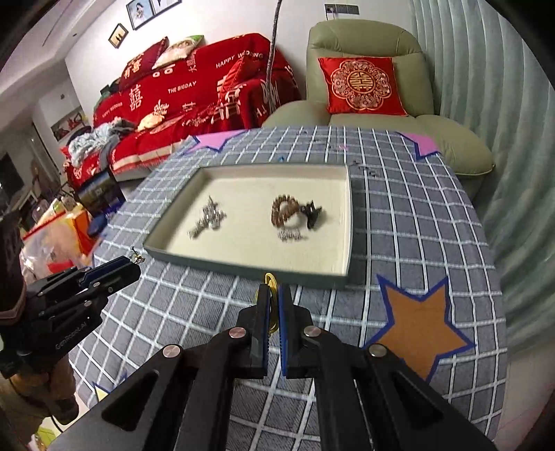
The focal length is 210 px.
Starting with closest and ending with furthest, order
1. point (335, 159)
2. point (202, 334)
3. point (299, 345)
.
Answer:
point (299, 345)
point (202, 334)
point (335, 159)

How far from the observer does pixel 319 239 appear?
0.911 ft

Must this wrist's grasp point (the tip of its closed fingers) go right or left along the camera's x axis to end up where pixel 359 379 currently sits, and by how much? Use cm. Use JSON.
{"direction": "right", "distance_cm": 2.8}

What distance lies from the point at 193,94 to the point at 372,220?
69.24 inches

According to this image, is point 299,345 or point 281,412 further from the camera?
point 281,412

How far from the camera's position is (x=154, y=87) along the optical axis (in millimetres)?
1382

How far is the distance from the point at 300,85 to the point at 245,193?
148.5 centimetres

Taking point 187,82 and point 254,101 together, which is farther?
point 187,82

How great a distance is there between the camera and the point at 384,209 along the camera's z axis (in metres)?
0.294

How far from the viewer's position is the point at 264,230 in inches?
11.96

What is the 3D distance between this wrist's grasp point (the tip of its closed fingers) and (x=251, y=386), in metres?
0.125

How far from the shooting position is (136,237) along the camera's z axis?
1.168 feet

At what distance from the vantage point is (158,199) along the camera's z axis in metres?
0.426

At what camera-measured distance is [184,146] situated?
61.0 cm

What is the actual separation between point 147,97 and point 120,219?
6.087 feet

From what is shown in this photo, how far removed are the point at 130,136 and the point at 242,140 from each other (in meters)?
1.498

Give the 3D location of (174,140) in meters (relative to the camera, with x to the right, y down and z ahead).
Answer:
(-0.590, -0.589, 1.106)

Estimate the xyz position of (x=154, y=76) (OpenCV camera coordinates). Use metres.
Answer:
(-1.080, -1.474, 1.317)

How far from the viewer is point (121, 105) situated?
62.07 inches

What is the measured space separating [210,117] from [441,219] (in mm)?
1175

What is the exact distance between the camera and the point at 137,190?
1.561 feet

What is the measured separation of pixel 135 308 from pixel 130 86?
7.755ft

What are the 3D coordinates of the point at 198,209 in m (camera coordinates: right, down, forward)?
(-0.131, -0.051, 0.365)

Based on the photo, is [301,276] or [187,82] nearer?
[301,276]

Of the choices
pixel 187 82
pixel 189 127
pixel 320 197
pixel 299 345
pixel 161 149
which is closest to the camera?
pixel 299 345

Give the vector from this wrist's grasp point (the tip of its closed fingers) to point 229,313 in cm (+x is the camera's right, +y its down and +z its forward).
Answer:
(-5.0, 5.1, 10.5)

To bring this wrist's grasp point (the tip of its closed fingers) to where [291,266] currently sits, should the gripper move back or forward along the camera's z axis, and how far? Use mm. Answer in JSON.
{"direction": "forward", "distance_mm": 130}
